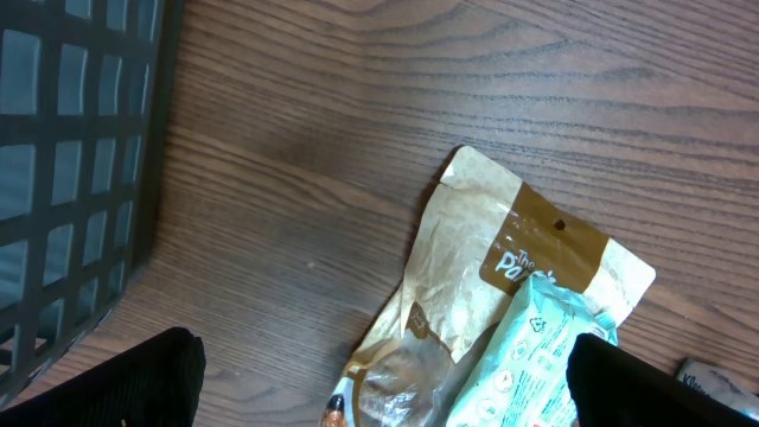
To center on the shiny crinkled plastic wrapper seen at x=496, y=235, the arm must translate right.
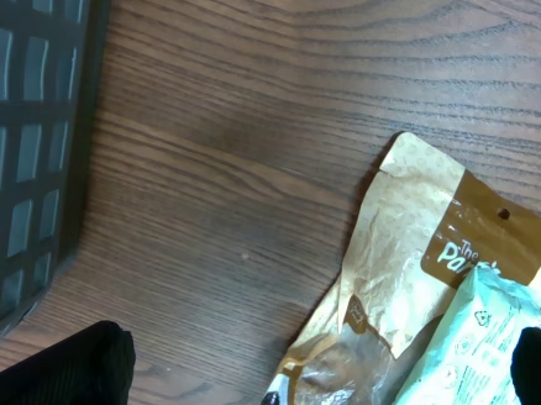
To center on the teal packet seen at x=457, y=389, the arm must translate right.
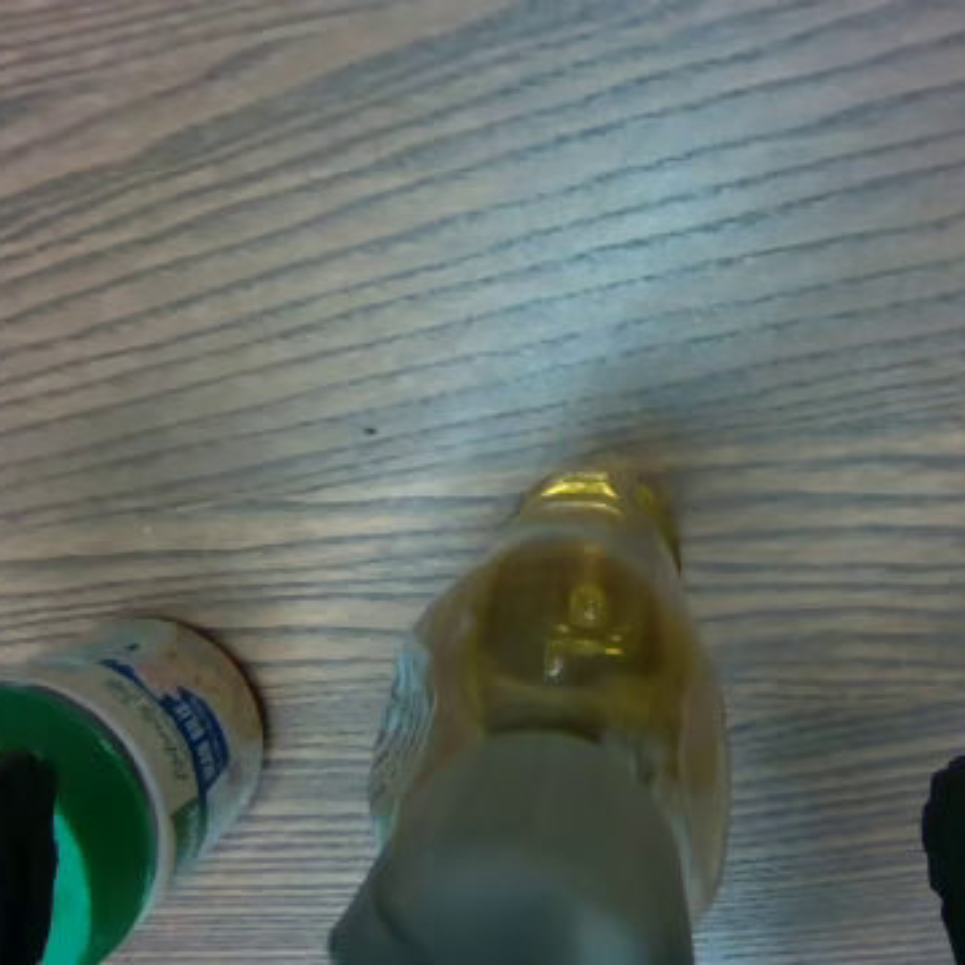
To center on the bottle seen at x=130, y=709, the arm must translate left.
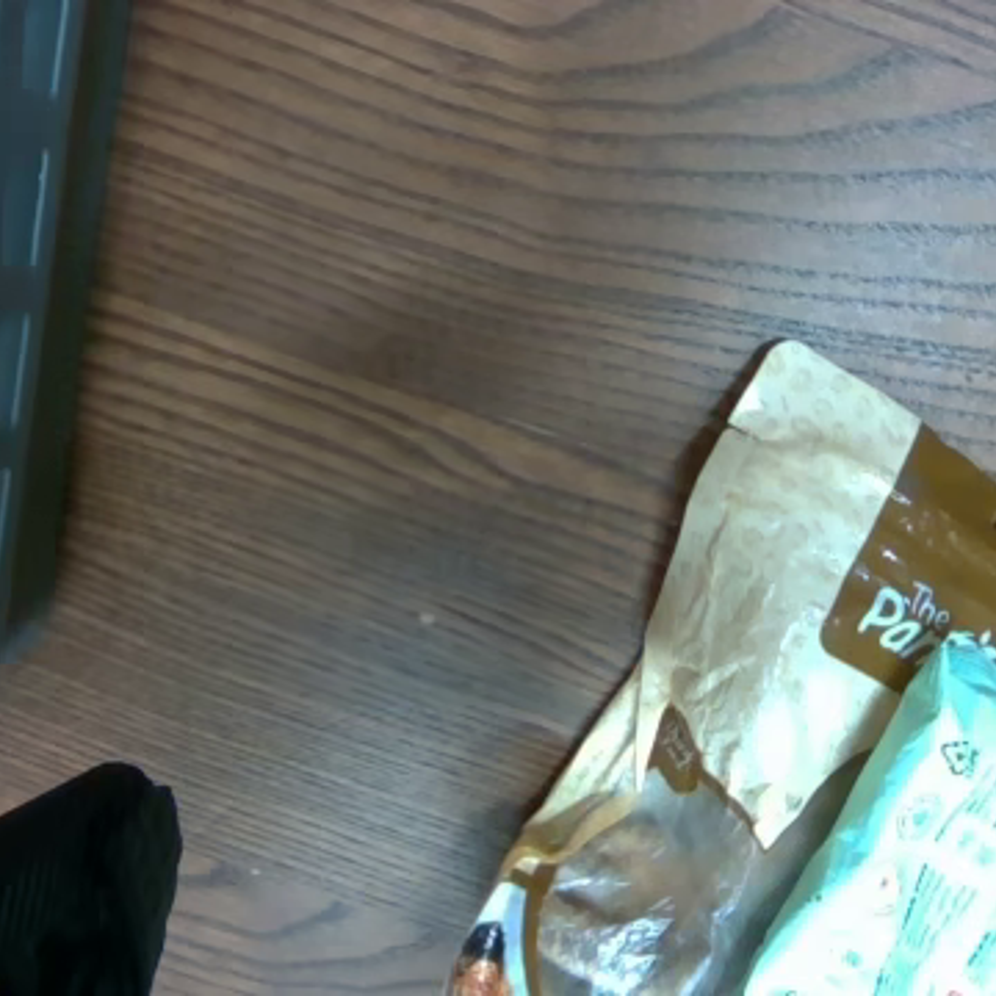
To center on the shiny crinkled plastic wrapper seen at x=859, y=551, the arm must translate right.
